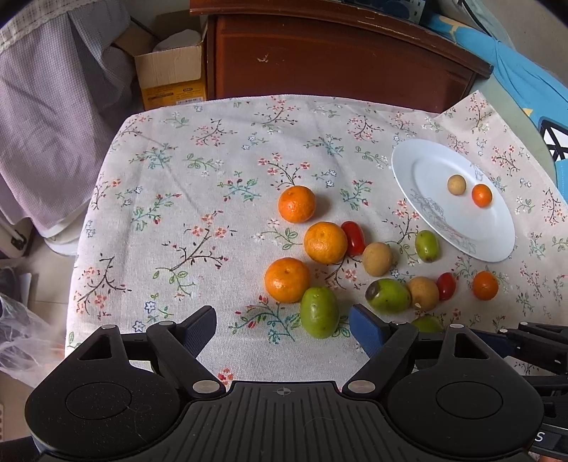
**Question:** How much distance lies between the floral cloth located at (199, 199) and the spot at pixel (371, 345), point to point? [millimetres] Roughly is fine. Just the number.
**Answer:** 199

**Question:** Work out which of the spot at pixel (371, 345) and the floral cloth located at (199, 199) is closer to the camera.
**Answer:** spot at pixel (371, 345)

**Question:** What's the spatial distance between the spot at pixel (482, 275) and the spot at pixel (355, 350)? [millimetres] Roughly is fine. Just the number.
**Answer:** 156

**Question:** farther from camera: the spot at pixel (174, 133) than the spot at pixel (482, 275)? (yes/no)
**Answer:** yes

